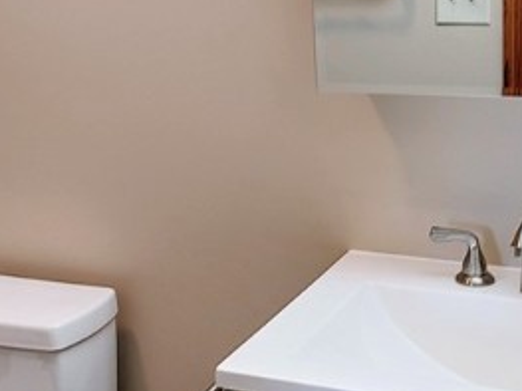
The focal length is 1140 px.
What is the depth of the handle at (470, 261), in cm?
163.7
